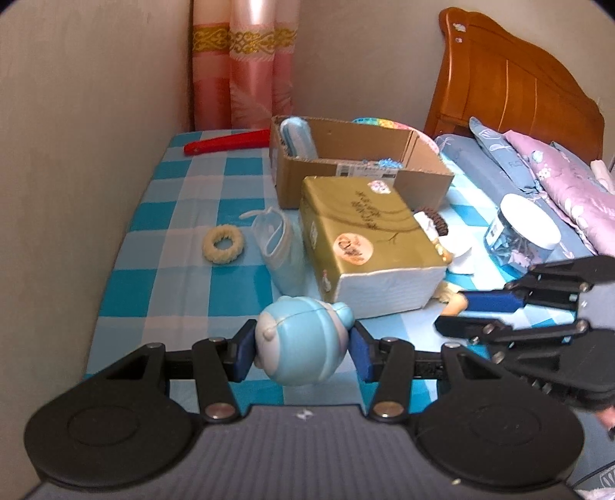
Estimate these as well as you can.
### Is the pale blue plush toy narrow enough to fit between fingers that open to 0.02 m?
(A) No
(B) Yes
A

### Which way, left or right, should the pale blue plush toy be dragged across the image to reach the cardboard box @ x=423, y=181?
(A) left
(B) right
B

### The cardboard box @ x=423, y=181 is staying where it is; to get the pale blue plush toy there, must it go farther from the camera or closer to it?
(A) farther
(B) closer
A

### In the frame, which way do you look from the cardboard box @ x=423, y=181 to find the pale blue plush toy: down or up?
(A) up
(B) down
B

